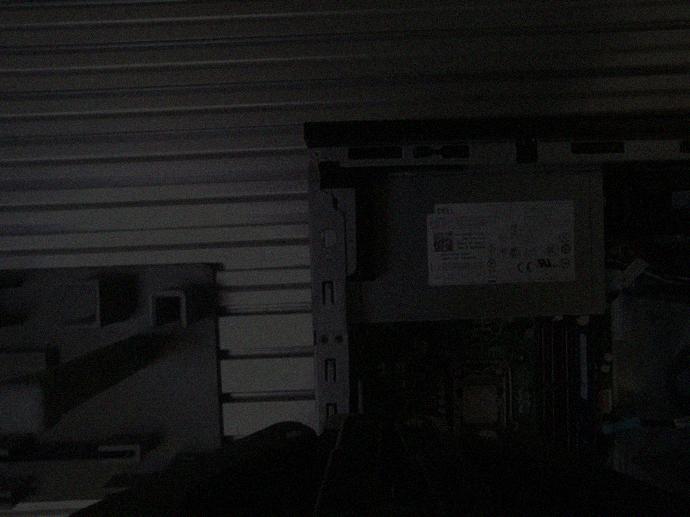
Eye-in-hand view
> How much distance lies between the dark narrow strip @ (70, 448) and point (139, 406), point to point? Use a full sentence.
The distance of the dark narrow strip @ (70, 448) from point (139, 406) is about 6.7 cm.
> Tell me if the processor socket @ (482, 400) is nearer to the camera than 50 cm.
Yes.
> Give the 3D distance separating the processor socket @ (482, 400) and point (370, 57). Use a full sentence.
The 3D distance between the processor socket @ (482, 400) and point (370, 57) comes to 31.2 cm.
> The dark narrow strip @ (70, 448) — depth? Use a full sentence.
The dark narrow strip @ (70, 448) lies at roughly 36.7 cm from the camera.
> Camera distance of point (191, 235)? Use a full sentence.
The range from the camera to point (191, 235) is 37.7 cm.
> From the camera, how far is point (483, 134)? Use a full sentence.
Point (483, 134) appears at a camera distance of 21.1 cm.
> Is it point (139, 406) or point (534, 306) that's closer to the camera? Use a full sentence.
Comparing how far point (139, 406) and point (534, 306) are from the camera, the nearer is point (534, 306).
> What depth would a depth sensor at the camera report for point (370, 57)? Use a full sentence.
The depth at point (370, 57) is 36.9 cm.
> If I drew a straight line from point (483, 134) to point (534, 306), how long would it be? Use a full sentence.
A string stretched from point (483, 134) to point (534, 306) would measure 9.3 cm.
